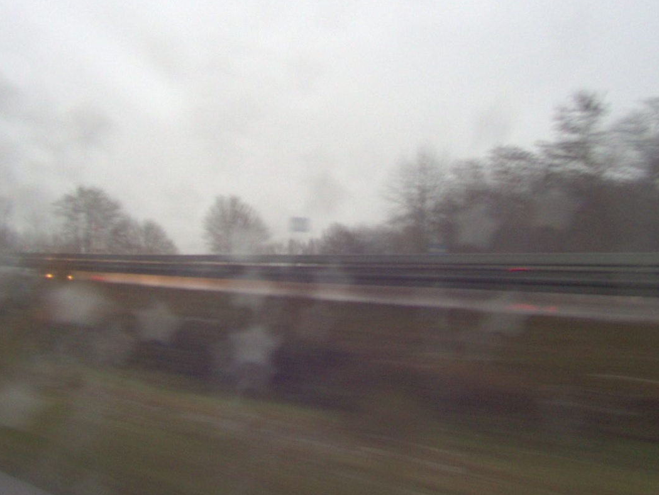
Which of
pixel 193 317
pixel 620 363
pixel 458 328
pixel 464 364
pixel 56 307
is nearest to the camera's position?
pixel 620 363

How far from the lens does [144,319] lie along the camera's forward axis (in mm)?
12679

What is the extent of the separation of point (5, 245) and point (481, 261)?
13771mm

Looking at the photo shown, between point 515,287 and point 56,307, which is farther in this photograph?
point 56,307

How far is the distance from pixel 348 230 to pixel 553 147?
21.8 meters

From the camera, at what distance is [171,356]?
10.4 meters

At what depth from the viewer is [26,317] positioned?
1548 centimetres

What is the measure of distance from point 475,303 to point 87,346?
7821 millimetres

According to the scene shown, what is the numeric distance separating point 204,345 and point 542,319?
5322 millimetres

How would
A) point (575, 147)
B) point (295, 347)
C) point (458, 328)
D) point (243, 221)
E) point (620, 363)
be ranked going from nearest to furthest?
1. point (620, 363)
2. point (458, 328)
3. point (295, 347)
4. point (575, 147)
5. point (243, 221)

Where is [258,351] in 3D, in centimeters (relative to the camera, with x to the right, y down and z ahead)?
(-114, 160, 982)

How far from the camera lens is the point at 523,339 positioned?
26.1ft

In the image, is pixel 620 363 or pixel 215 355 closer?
pixel 620 363

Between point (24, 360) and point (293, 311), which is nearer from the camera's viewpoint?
point (293, 311)

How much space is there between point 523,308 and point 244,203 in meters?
64.1

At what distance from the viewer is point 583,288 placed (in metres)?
8.61

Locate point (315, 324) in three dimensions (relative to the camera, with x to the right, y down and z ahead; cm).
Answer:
(-20, 108, 910)

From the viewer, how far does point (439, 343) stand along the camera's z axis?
332 inches

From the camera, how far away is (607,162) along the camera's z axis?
139 ft

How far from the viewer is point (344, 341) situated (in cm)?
926

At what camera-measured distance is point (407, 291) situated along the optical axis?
1003 cm

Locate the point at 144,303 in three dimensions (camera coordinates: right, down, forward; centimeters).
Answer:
(-412, 122, 1370)

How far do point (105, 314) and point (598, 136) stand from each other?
3806 centimetres
